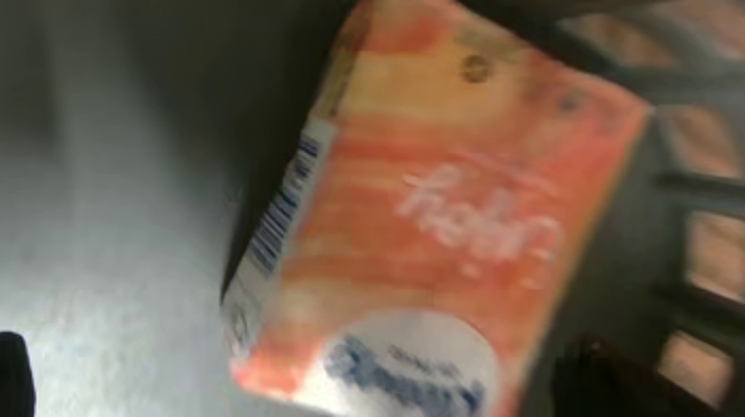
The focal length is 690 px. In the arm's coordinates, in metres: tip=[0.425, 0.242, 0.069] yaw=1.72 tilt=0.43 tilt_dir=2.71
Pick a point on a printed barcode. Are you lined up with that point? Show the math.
Printed barcode: at (271, 232)
Going straight down, the gripper lands at: (254, 324)
Gap right in the picture ≈ 0.004 m
Gap up in the picture ≈ 0.015 m
Picture right, in the arm's axes = (cos(yaw), sin(yaw)) = (cos(1.72), sin(1.72)) = (-0.149, 0.989)
Picture up, in the arm's axes = (-sin(yaw), cos(yaw)) = (-0.989, -0.149)
Move = gap right × picture right + gap up × picture up = 0.004 × (-0.149, 0.989) + 0.015 × (-0.989, -0.149) = (-0.015, 0.002) m
Goal = tip + move = (0.425, 0.242) + (-0.015, 0.002) = (0.410, 0.244) m
Length of the move = √((-0.015)² + 0.002²) = 0.015 m
Lined up (within 0.02 m)? 0.015 < 0.02, so yes
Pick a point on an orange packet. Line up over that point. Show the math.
Orange packet: at (465, 147)
Going straight down, the gripper lands at: (254, 324)
Gap right in the picture ≈ 0.033 m
Gap up in the picture ≈ 0.029 m
Picture right, in the arm's axes = (cos(yaw), sin(yaw)) = (cos(1.72), sin(1.72)) = (-0.149, 0.989)
Picture up, in the arm's axes = (-sin(yaw), cos(yaw)) = (-0.989, -0.149)
Move = gap right × picture right + gap up × picture up = 0.033 × (-0.149, 0.989) + 0.029 × (-0.989, -0.149) = (-0.034, 0.028) m
Goal = tip + move = (0.425, 0.242) + (-0.034, 0.028) = (0.391, 0.270) m
Length of the move = √((-0.034)² + 0.028²) = 0.044 m
Lined up already (within 0.02 m)? 0.044 ≥ 0.02, so no
